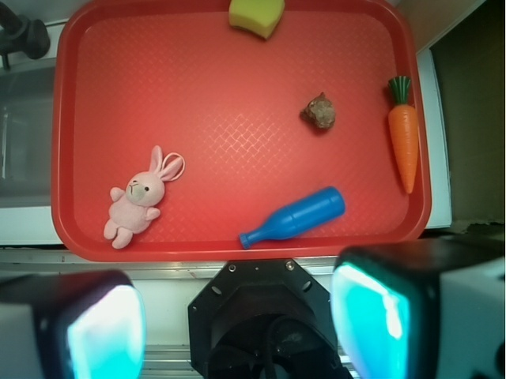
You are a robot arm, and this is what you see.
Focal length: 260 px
The Euclidean distance from the toy carrot @ (403, 144) to the blue bottle @ (294, 217) measures 14.8 centimeters.
The real-world length of the blue bottle @ (294, 217) comes to approximately 10.8 centimeters.
The distance separating the yellow sponge @ (257, 16) and the pink plush bunny @ (138, 200) is roughly 23.4 centimeters.
The image puts the yellow sponge @ (257, 16) at a depth of 27.5 centimeters.
